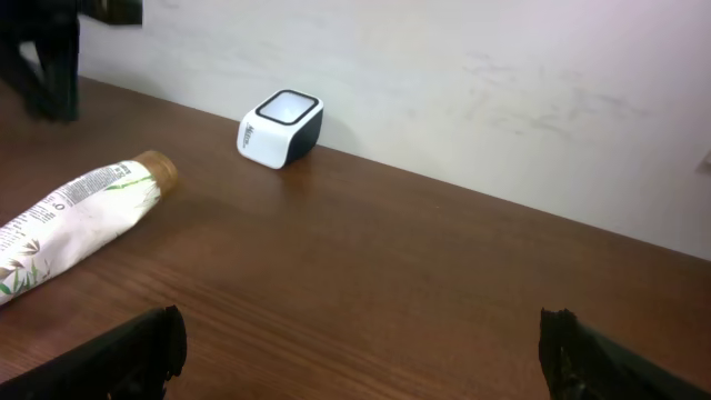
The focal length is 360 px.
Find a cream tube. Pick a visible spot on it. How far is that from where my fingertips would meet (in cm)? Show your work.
Where the fingertips would meet: at (351, 331), depth ≈ 9.5 cm
Cream tube: at (97, 206), depth ≈ 31.0 cm
Ahead = object depth - fingertip depth = 31.0 - 9.5 = 21.5 cm
Right of the fingertips ≈ -22.1 cm
Down from the fingertips ≈ -2.8 cm
Straight-line distance = √(ahead² + right² + down²) = √(21.5² + (-22.1)² + (-2.8)²) = 31.0 cm
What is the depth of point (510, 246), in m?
0.476
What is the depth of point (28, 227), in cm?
26.8
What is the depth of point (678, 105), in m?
0.471
